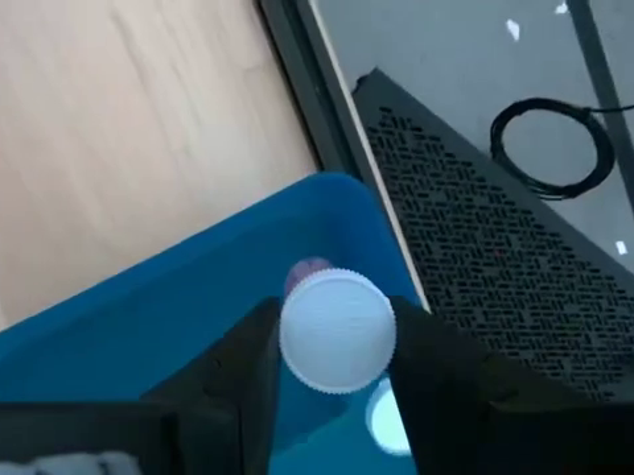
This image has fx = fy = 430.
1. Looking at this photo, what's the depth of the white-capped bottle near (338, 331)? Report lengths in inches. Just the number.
3.7
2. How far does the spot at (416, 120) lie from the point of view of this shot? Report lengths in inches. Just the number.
20.8
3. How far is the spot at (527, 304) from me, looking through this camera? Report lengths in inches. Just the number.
22.1
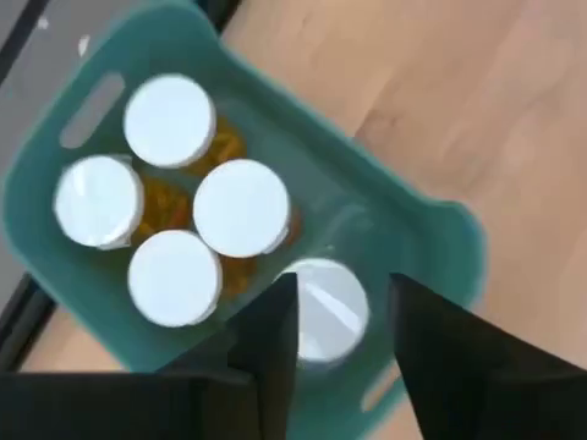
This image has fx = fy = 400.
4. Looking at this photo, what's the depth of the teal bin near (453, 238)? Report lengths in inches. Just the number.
6.9
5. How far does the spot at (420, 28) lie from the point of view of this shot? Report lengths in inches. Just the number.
9.4
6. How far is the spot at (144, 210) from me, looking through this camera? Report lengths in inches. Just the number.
9.6
